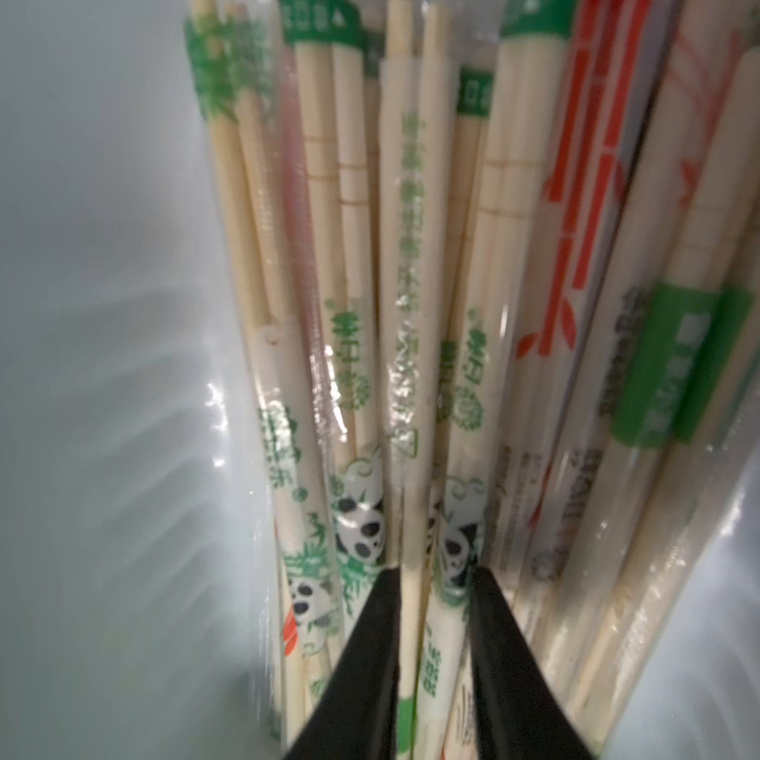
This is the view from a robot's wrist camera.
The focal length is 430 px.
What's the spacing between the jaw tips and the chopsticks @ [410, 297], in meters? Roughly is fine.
Approximately 0.07 m.

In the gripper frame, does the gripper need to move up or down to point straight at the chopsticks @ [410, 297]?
Up.

